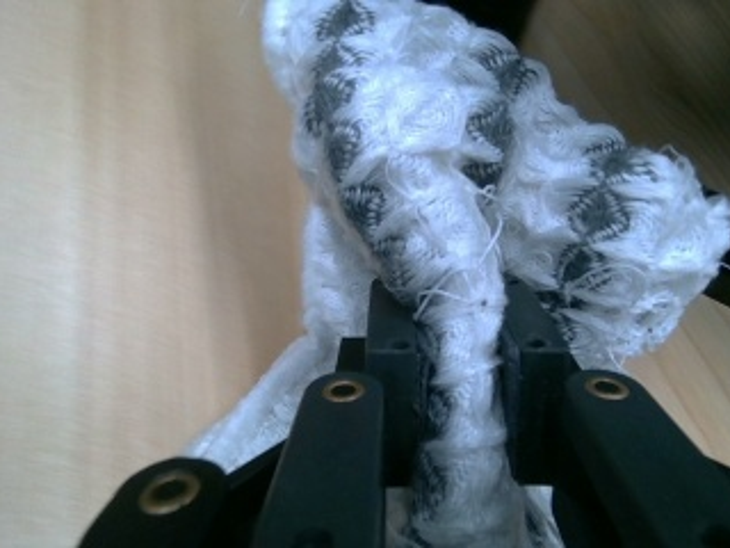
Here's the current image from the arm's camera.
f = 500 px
What's the camera's distance to the point at <272, 300>? 110 mm
closer to camera: the point at <252, 320> or the point at <683, 103>? The point at <252, 320>
Along the camera's optical axis, how much farther is the point at <238, 81> than the point at <39, 243>? 30 mm
how about the point at <12, 320>, is it farther than 50 mm from the camera Yep
Let me know the depth of the point at <680, 124>. 174 mm
